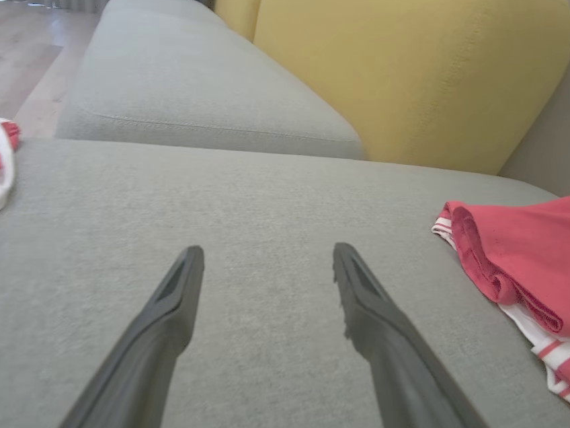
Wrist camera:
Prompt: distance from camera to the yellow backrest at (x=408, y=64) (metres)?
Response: 0.651 metres.

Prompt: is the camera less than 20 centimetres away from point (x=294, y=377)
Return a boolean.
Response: true

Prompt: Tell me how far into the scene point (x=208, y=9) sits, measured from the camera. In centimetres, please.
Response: I'd estimate 192.0 centimetres.

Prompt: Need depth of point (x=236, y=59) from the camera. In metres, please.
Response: Maybe 0.851 metres.

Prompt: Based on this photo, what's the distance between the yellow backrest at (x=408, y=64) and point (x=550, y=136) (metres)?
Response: Roughly 0.353 metres.

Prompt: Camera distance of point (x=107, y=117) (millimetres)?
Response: 477 millimetres or so.

